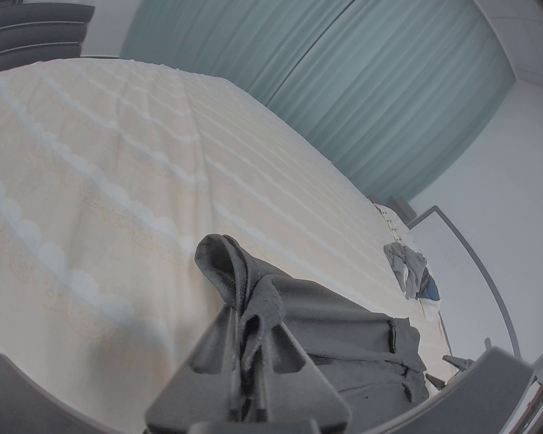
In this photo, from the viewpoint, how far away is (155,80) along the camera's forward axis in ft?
1.022

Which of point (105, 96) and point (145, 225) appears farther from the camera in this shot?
point (105, 96)

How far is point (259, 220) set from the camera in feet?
0.800

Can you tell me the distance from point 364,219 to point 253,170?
62.6 cm

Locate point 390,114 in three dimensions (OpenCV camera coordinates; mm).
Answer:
(1019, -835, 1241)

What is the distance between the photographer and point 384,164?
150.4cm

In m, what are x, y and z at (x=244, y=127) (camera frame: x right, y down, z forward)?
(-0.070, -0.247, 0.461)

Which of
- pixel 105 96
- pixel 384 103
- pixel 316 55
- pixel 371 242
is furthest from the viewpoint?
pixel 384 103

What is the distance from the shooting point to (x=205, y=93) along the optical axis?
1.560 feet

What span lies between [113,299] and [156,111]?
0.947 feet

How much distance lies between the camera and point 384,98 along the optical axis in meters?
1.173

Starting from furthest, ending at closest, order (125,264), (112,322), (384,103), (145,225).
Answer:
(384,103)
(145,225)
(125,264)
(112,322)

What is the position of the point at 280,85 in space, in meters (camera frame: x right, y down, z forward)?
(0.099, -1.020, 1.211)

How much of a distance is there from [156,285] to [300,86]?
1557mm

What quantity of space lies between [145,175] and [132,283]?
0.361ft

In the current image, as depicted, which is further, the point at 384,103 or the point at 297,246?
the point at 384,103

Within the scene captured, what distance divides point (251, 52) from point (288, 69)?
0.313 meters

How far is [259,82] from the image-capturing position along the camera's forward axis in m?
1.204

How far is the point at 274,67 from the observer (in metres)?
1.131

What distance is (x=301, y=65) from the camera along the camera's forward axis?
3.633ft

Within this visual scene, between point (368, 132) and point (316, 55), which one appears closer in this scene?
point (316, 55)

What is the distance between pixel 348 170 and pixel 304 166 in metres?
1.170

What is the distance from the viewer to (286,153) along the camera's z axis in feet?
1.851
